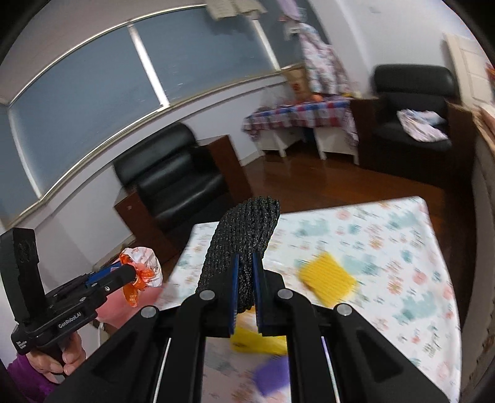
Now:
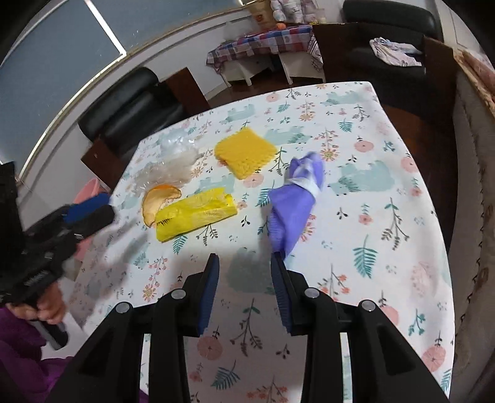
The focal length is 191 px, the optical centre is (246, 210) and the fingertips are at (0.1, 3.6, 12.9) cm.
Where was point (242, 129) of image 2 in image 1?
[319, 250]
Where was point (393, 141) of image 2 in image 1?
[439, 270]
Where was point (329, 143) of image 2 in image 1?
[395, 275]
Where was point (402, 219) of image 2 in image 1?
[438, 336]
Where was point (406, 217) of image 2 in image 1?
[440, 334]
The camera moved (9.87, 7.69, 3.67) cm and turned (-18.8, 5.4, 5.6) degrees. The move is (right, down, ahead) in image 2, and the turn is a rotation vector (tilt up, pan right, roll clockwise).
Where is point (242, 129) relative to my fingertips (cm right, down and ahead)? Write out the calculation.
In image 1: (319, 250)
Lens distortion: too large to triangulate
Depth by eye ≈ 25.0 cm
Right of the camera ≈ -0.6 cm
Down from the camera ≈ -11.4 cm
Offset = (right, down, depth) − fingertips = (-0.6, -11.4, 25.0) − (0.1, 3.6, 12.9) = (-0.7, -15.0, 12.1) cm
Between the fingers? no
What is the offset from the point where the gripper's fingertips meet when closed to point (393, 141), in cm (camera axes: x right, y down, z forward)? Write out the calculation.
In image 1: (439, 270)
Lens distortion: too large to triangulate
Depth by eye ≈ 15.1 cm
Right of the camera ≈ 16.1 cm
Down from the camera ≈ -7.6 cm
Offset = (right, down, depth) − fingertips = (16.1, -7.6, 15.1) − (0.1, 3.6, 12.9) = (16.0, -11.2, 2.2) cm
Between the fingers? no
